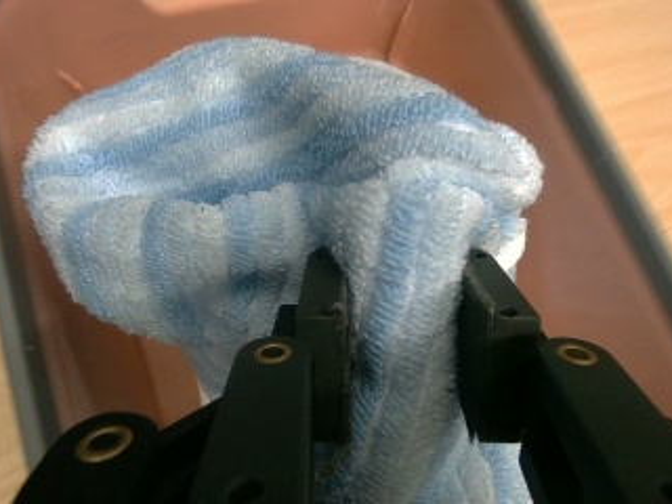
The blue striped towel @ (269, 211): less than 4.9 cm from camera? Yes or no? No.
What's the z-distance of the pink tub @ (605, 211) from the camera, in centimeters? 16.8 cm.
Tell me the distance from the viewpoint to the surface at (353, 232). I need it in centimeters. 8.8 cm.
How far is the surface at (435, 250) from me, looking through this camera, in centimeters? 8.5 cm.
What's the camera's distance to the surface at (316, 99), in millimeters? 107 mm.
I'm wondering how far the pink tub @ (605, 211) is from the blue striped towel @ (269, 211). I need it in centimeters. 13.5 cm.
